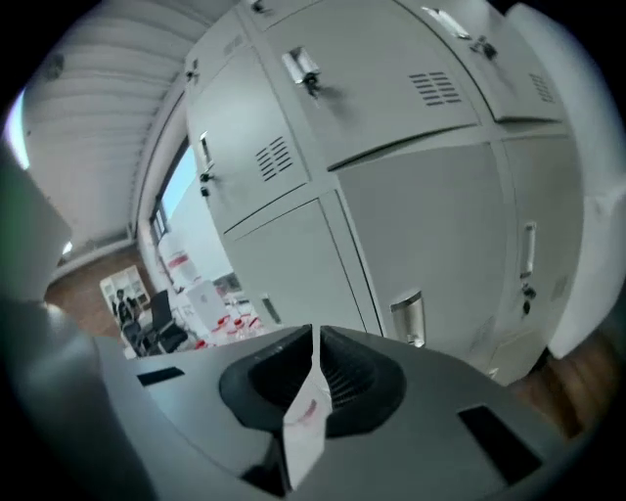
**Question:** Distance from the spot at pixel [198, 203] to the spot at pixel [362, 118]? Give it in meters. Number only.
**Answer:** 2.216

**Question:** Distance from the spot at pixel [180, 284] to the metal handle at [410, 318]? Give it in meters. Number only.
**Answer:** 1.743

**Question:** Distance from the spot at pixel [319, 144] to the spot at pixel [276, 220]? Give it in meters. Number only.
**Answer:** 0.167

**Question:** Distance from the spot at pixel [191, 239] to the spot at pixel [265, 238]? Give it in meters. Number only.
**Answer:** 2.420

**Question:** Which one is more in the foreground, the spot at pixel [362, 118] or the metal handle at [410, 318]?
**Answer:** spot at pixel [362, 118]

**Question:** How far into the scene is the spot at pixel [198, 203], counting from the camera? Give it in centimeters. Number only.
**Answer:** 159.9

